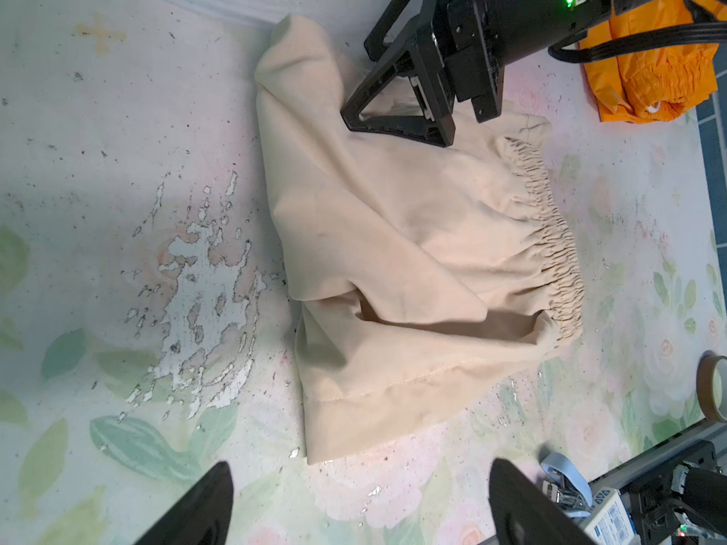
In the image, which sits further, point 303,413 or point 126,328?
point 303,413

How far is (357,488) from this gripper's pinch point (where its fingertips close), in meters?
0.16

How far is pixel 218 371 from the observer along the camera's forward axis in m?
0.19

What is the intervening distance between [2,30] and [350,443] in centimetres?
29.8

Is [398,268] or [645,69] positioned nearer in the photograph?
[398,268]

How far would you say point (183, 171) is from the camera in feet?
0.65

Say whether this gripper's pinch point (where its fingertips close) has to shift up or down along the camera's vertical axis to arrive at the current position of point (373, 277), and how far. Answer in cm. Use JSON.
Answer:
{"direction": "up", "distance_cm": 5.4}

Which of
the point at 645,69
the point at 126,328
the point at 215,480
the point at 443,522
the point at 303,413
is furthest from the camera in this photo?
the point at 645,69

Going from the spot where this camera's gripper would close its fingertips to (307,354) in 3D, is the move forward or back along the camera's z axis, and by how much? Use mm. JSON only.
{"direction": "forward", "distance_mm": 104}

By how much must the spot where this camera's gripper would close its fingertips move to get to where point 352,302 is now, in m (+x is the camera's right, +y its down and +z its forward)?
(-0.005, -0.039, 0.101)

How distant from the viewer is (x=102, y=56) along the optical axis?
0.621ft

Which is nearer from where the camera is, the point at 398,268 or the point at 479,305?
the point at 398,268

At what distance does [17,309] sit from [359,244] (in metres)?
0.18

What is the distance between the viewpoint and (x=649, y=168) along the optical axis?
0.47 m

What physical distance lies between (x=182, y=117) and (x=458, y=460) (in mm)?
322

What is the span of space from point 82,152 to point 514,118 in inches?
12.97

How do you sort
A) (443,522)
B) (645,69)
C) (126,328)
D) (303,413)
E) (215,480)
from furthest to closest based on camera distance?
(645,69), (443,522), (303,413), (126,328), (215,480)

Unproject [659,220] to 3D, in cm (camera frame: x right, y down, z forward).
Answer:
(44.3, -7.1, 47.0)

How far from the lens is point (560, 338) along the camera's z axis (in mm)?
263

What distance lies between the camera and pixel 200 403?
183 mm

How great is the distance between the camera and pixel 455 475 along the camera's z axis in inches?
10.02

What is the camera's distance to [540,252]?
26.6 centimetres

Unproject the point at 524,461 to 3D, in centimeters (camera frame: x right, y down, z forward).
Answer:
(15.9, 17.4, 29.1)

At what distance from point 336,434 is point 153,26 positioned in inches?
10.80

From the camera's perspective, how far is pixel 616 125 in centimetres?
44.7

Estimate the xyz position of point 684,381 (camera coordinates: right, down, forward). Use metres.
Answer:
(0.478, 0.152, 0.450)

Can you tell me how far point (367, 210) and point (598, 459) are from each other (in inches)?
15.31
